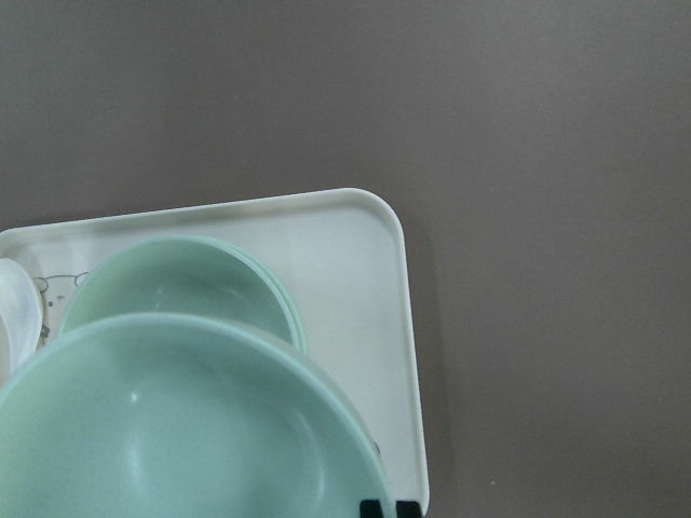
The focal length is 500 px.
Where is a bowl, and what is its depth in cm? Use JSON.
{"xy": [171, 274], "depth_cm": 29.8}
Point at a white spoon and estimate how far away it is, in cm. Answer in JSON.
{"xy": [19, 299], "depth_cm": 35.0}
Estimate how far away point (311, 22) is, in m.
0.324
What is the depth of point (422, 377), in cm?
31.3
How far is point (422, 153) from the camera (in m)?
0.311
